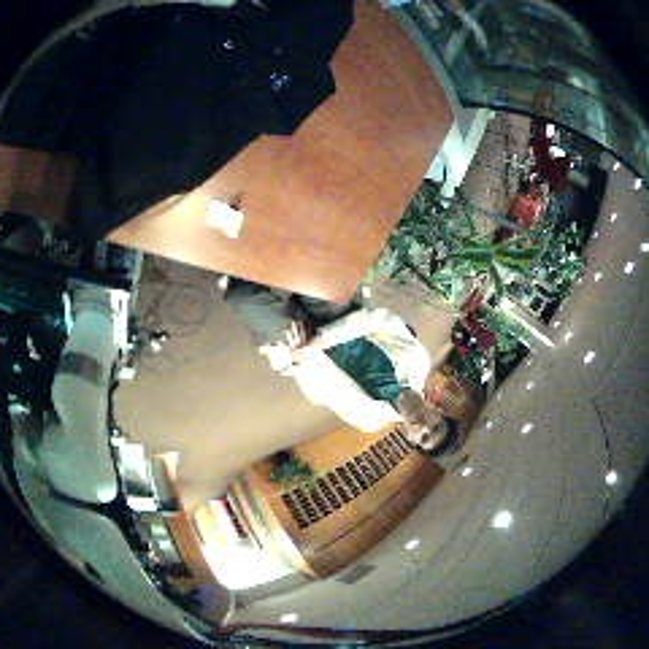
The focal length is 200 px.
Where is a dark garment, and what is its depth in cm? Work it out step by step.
Position in the image: (361, 358)
Edges: (356, 380), (383, 353)
Size in pixels = √((383 - 356)² + (380 - 353)²) = 38 px
Physical size ≈ 16.0 cm
Depth = focal length × physical size / size in pixels = 200 × 16.0 / 38 = 84.2 cm
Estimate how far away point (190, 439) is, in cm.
177.2
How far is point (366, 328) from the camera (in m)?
0.828
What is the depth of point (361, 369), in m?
0.808
